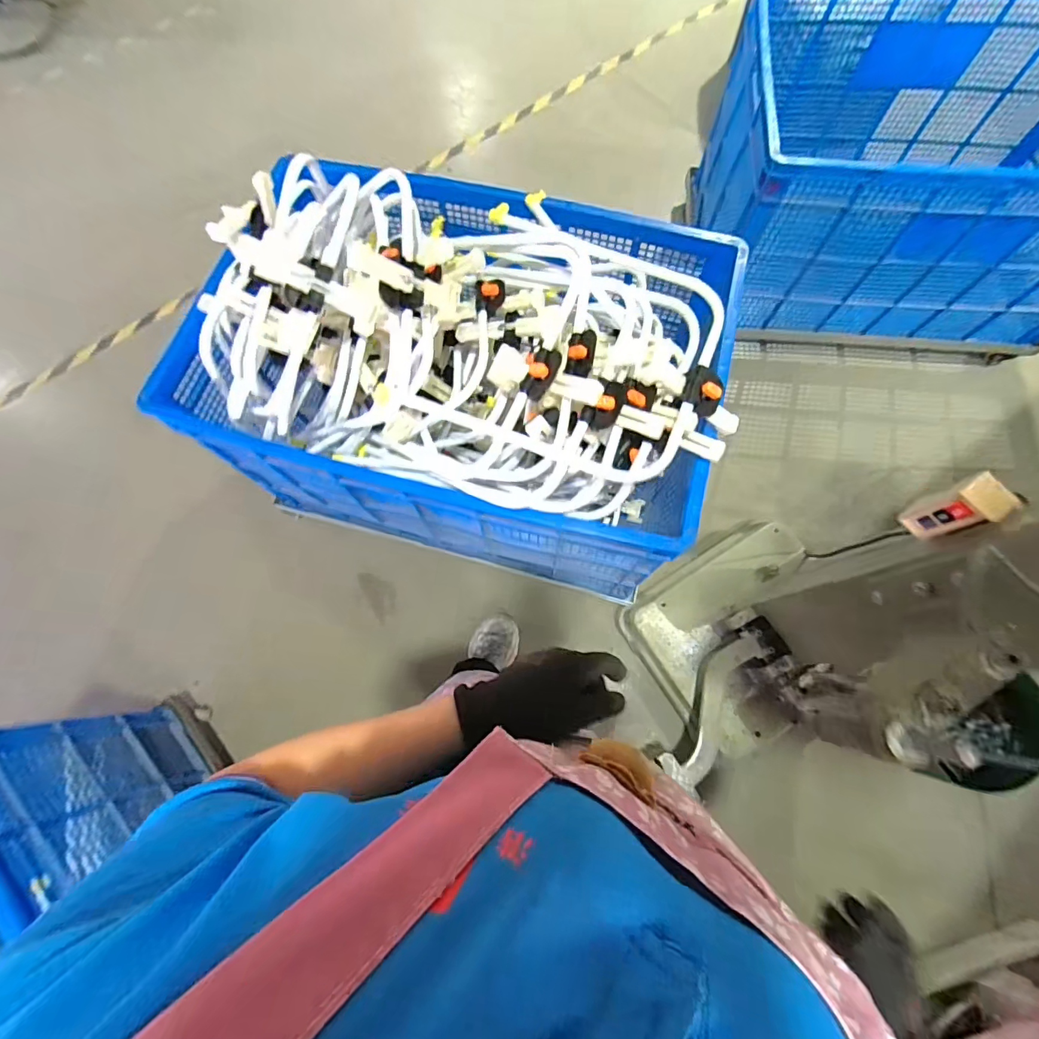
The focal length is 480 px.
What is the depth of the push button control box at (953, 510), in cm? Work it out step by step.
Opposite edges: (908, 532), (1008, 489)
Real size ≈ 13.8 cm
Size in pixels = √((1008 − 908)² + (532 − 489)²) = 109 px
Distance = focal length × real size ÷ size in pixels = 480 × 13.8 ÷ 109 = 60.8 cm
